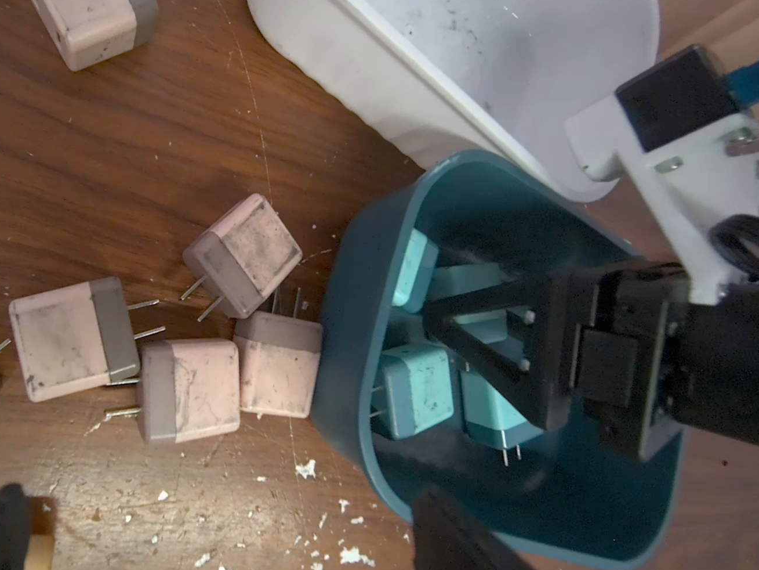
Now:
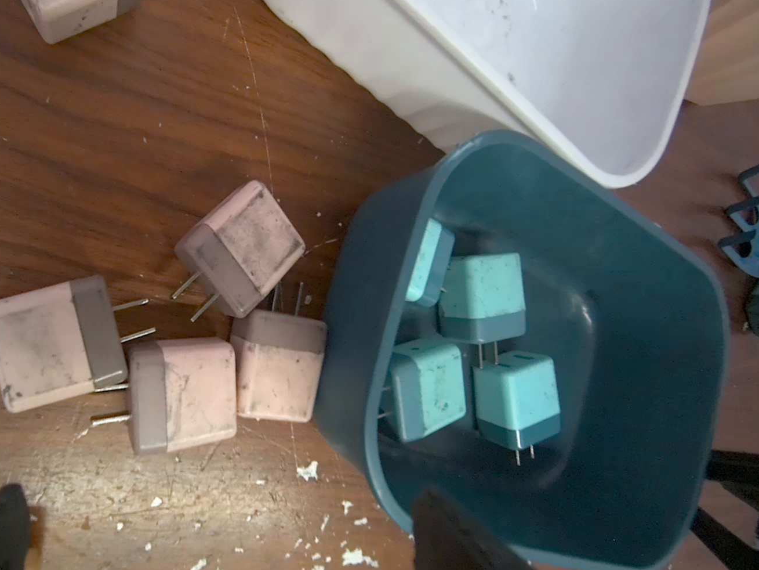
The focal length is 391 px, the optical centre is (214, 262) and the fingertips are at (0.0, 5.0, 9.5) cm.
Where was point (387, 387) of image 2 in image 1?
[378, 387]
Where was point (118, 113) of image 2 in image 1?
[133, 132]
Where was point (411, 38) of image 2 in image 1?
[394, 69]
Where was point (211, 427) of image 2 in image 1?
[217, 420]
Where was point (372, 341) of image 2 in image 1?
[363, 343]
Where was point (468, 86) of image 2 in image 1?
[447, 112]
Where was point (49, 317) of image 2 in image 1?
[70, 313]
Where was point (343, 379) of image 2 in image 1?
[338, 379]
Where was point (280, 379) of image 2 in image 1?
[280, 376]
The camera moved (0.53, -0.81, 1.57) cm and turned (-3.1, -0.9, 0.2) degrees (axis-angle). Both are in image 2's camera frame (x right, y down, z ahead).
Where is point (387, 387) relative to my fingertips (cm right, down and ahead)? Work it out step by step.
Same point in image 1: (378, 387)
Lens distortion: small
Corrected for the turn = (378, 387) rotated by (3.1, 0.9, -0.2) degrees = (383, 364)
Disparity in y = 364 − 387 = -23 px
Pixels from centre = 364 − 262 = 102 px
Depth = (focal length × move down − pixels from centre × move ahead) ÷ disparity = (391 × (-0.81) − 102 × 1.57) ÷ (-23) = (-316.71 − 160.14) ÷ (-23) = -476.85 ÷ (-23) = 20.7 cm
Right of the camera ≈ 9.1 cm
Down from the camera ≈ 6.2 cm
From the fingertips = (right, down, depth) − fingertips = (9.1, 6.2, 20.7) − (0.0, 5.0, 9.5) = (9.1, 1.2, 11.2) cm
Would the fingertips close on that exact spot? no
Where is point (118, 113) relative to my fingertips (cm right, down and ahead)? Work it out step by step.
Same point in image 1: (133, 132)
Lens distortion: small
Corrected for the turn = (133, 132) rotated by (3.1, 0.9, -0.2) degrees = (137, 109)
Disparity in x = 137 − 118 = 19 px
Pixels from centre = 137 − 214 = -77 px
Depth = (focal length × move right − pixels from centre × move ahead) ÷ disparity = (391 × 0.53 − (-77) × 1.57) ÷ 19 = (207.23 − (-120.89)) ÷ 19 = 328.12 ÷ 19 = 17.3 cm
Right of the camera ≈ -4.3 cm
Down from the camera ≈ -6.2 cm
From the fingertips = (right, down, depth) − fingertips = (-4.3, -6.2, 17.3) − (0.0, 5.0, 9.5) = (-4.3, -11.2, 7.8) cm
Would the fingertips close on that exact spot? no
